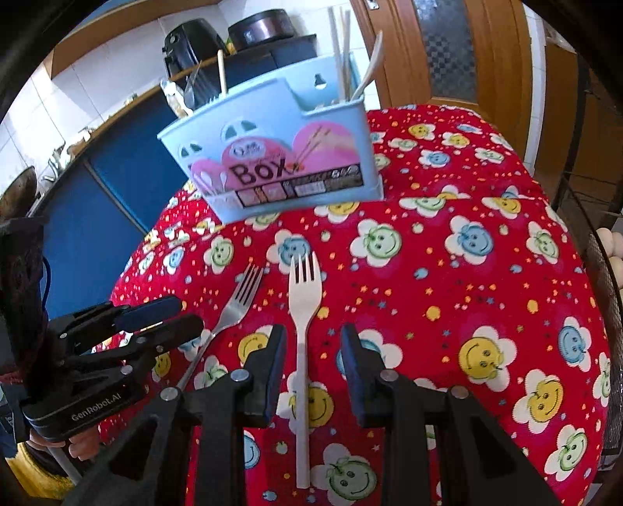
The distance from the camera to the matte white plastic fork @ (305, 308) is 0.167 m.
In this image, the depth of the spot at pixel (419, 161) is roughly 0.238 m.
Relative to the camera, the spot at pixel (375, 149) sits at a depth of 0.274 m.
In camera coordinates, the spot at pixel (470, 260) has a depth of 0.142 m.
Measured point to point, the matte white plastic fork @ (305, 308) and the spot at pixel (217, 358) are 0.079 m apart.
